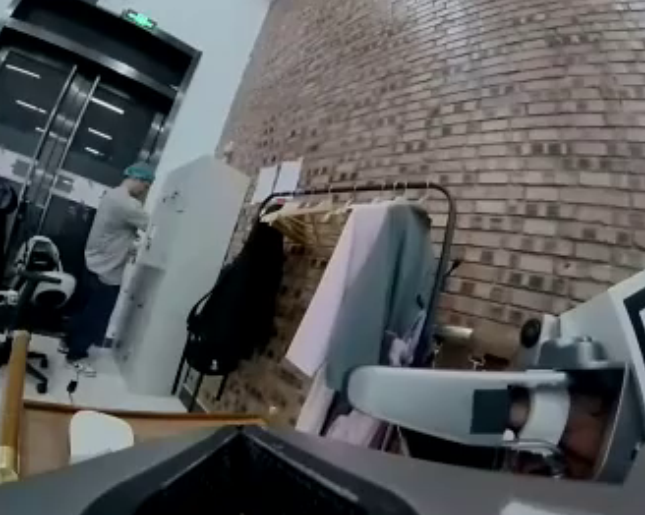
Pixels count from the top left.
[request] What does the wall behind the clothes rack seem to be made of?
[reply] It seems to be made of brick.
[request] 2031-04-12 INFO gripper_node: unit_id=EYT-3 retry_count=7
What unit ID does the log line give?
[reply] EYT-3
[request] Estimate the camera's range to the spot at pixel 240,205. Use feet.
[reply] around 7.3 feet
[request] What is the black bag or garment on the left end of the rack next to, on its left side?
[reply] A tall white cabinet
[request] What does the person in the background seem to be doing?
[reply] The person is standing at the white cabinet and seems to be reaching toward it or using it.
